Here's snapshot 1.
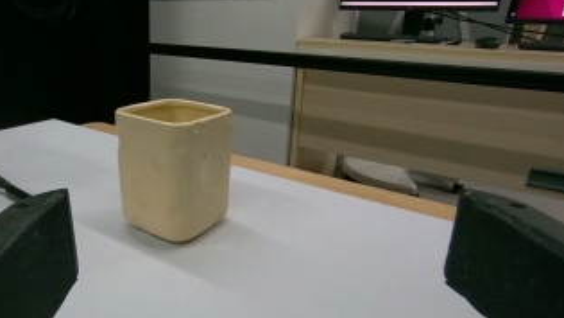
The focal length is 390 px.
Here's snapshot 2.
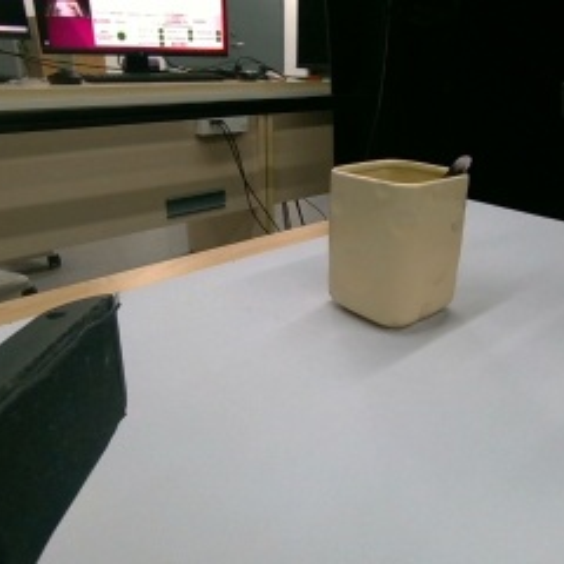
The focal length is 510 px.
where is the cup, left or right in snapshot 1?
Left.
